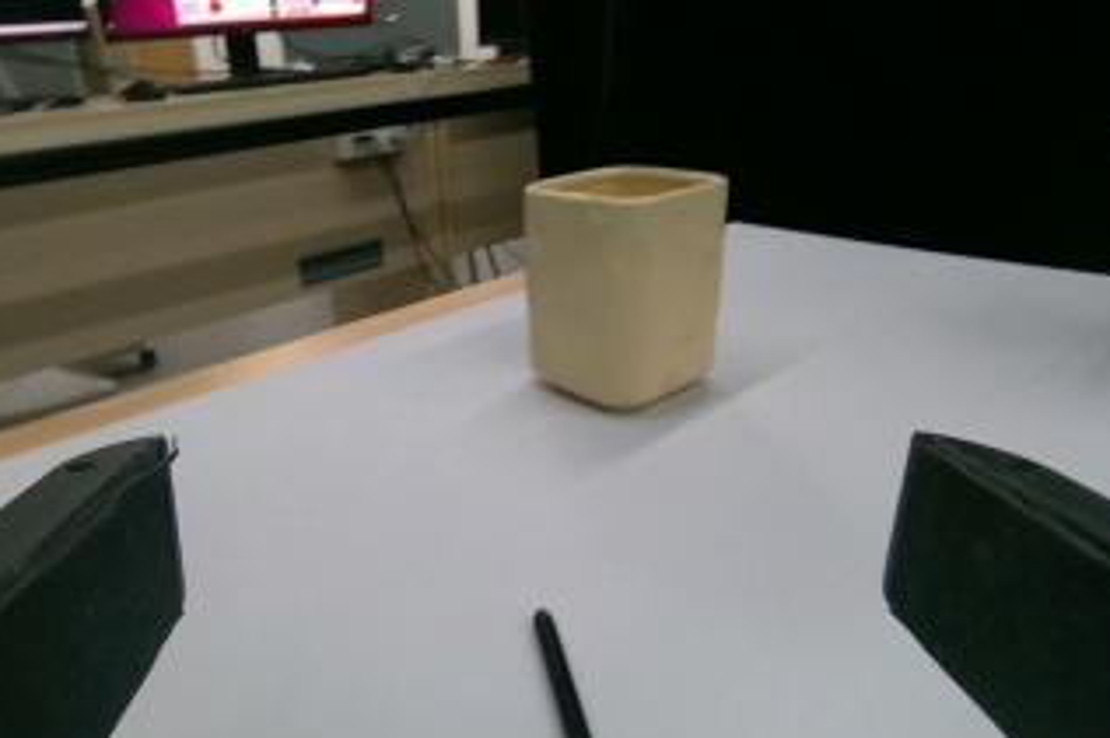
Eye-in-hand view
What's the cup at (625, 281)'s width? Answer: 9.8 cm.
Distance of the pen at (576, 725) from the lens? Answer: 21.7 cm.
